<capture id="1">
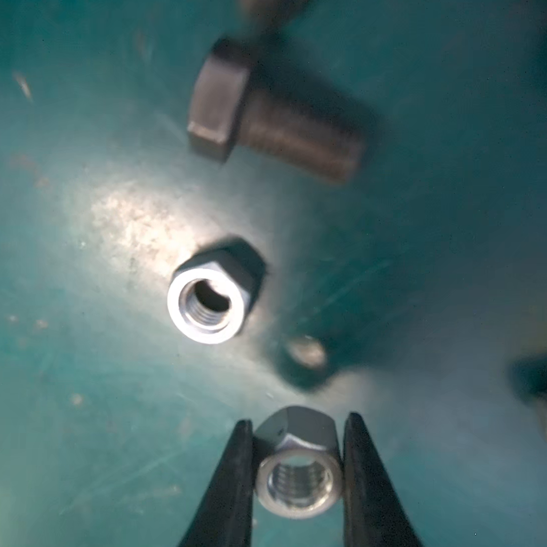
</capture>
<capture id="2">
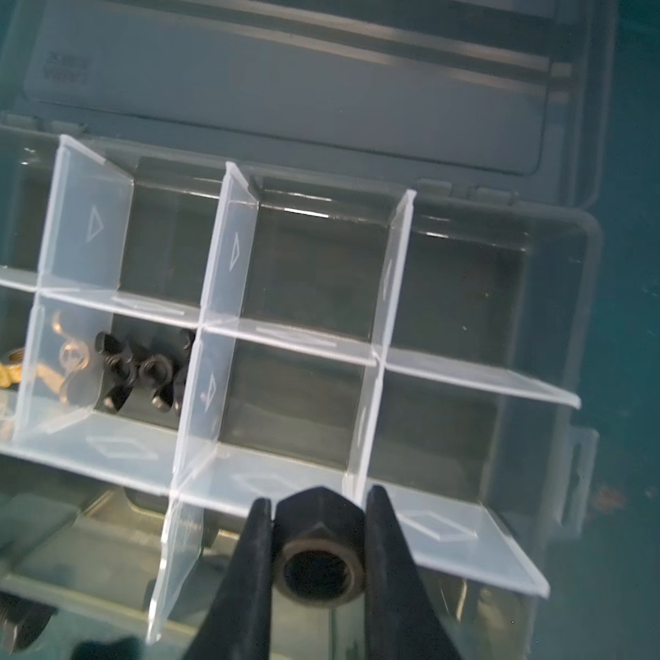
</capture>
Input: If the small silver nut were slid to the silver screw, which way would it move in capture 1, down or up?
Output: Up.
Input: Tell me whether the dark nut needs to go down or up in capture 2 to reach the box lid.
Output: Up.
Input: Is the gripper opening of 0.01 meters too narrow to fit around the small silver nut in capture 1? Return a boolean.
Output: True
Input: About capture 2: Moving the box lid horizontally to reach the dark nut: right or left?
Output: Left.
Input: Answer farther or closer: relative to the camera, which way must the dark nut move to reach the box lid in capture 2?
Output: Farther.
